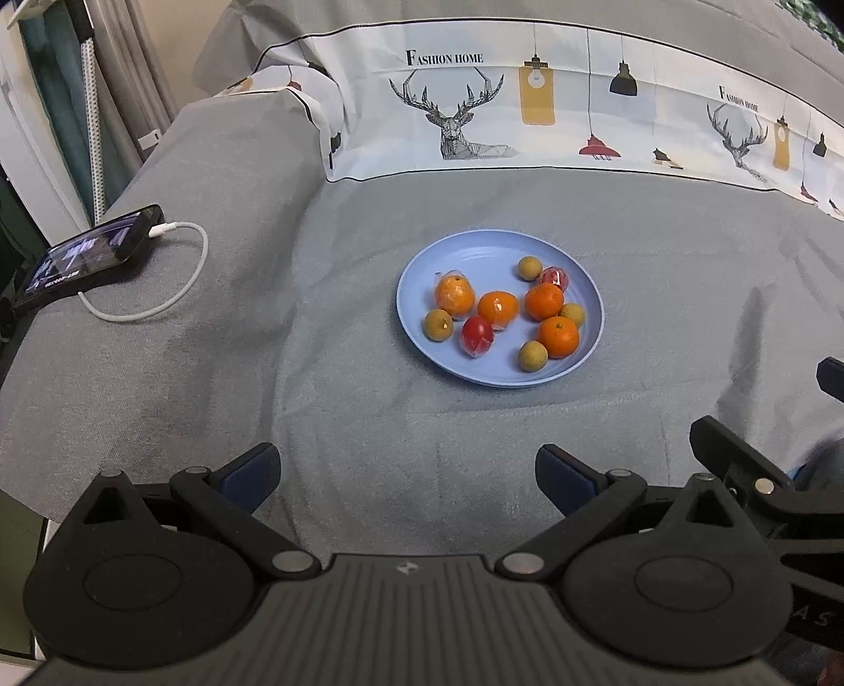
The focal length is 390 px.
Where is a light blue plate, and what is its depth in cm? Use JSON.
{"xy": [422, 275], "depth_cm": 39.3}
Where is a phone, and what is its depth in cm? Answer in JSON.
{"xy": [85, 254], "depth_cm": 22.1}
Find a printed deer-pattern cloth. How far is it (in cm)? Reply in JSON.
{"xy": [528, 106], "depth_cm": 55.4}
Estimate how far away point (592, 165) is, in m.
0.530
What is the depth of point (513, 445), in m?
0.295
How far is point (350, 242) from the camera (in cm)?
45.7
